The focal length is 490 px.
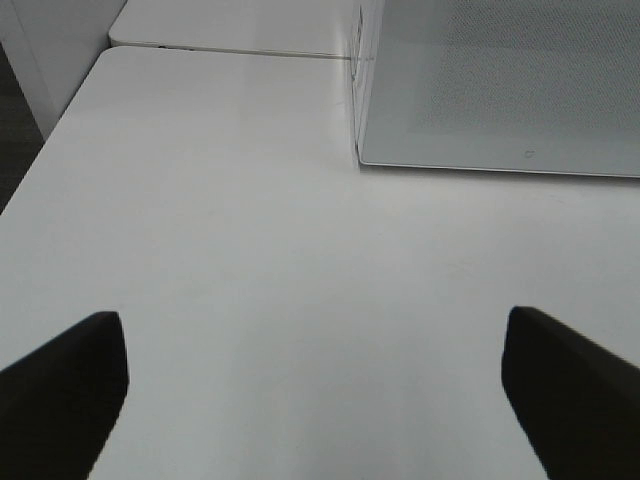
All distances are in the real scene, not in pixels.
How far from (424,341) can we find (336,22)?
1.703ft

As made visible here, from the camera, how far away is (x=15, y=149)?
145.6 cm

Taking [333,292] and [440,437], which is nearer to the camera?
[440,437]

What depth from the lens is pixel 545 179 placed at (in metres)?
0.509

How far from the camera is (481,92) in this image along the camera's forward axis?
0.430 meters

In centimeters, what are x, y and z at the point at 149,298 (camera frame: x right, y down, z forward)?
(-13.8, 6.6, 40.5)

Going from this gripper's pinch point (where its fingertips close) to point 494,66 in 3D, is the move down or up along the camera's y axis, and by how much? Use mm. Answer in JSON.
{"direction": "up", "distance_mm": 157}

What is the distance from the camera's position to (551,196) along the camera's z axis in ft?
1.617

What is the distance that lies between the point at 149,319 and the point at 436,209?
27.7cm

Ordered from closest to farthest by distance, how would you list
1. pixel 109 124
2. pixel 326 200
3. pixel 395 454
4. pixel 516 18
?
pixel 395 454
pixel 516 18
pixel 326 200
pixel 109 124

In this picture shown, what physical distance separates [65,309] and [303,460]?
8.69 inches

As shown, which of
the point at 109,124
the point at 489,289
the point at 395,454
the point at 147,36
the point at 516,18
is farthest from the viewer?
the point at 147,36

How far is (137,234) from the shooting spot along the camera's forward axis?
0.450 metres

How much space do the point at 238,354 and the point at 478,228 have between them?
0.247 metres

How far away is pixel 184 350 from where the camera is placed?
0.375 meters

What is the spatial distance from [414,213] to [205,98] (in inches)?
11.59

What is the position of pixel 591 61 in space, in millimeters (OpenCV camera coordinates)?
(223, -128, 407)

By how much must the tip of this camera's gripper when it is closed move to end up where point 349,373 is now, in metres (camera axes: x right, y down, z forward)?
(0.023, 0.083, 0.245)

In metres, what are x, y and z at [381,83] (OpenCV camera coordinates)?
(0.055, -0.117, 0.428)

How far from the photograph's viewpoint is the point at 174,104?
1.925ft

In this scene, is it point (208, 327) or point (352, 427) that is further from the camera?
point (208, 327)

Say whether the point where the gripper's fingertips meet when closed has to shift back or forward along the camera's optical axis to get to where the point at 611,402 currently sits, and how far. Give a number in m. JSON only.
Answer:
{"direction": "back", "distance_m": 0.038}

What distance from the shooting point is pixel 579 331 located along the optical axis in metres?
0.394

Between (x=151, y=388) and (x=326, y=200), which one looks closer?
(x=151, y=388)

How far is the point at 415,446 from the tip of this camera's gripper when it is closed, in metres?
0.253

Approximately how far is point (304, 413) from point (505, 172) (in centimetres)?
32.3

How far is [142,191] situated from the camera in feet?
1.602
